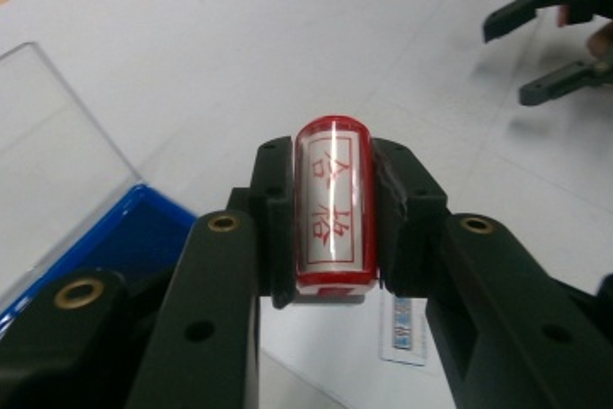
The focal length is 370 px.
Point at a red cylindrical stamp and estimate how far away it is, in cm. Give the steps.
Position in the image: (332, 154)
Endpoints: (335, 116), (335, 295)
Apparent span = 295 - 116 = 179 px
Actual span ≈ 5.0 cm
Distance from the camera = focal length * actual span / apparent span = 370 * 5.0 / 179 = 10.3 cm
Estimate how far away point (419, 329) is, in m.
0.198
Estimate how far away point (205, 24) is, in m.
0.314
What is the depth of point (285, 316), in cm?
19.6
